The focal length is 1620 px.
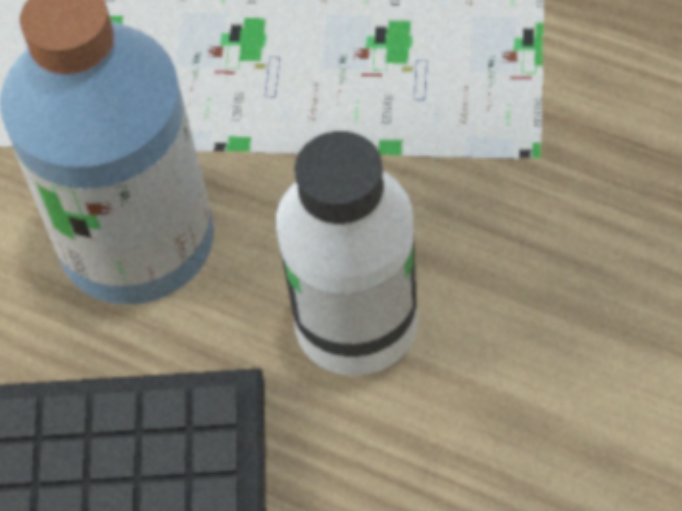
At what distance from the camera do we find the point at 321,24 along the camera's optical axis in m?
0.721

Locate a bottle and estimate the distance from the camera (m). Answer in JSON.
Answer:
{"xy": [106, 148], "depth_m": 0.569}

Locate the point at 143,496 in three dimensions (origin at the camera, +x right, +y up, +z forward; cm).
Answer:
(-7.2, -8.8, 58.9)

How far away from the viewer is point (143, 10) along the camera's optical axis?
73.2 centimetres

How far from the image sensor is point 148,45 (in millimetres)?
586

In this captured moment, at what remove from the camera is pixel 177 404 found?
60.8cm

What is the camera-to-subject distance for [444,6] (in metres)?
0.722

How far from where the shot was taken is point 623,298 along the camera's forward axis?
0.639 metres

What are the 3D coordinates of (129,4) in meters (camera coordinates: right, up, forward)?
(-0.095, 0.112, 0.734)

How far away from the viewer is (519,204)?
26.18 inches

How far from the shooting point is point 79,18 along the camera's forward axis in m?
0.550
